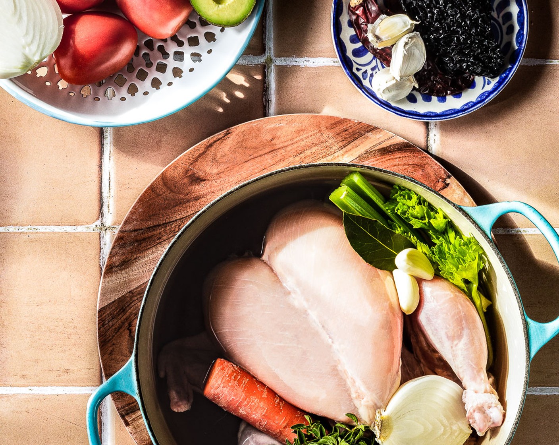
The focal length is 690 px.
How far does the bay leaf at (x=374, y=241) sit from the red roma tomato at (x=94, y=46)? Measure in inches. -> 10.8 inches
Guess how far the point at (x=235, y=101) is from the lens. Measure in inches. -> 24.3 inches
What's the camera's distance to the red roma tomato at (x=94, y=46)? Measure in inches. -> 21.8 inches
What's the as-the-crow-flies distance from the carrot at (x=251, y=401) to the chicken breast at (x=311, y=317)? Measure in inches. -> 3.5 inches
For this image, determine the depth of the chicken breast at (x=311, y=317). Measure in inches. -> 22.7 inches
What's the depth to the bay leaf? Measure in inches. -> 22.3 inches
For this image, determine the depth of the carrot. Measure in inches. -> 23.0 inches
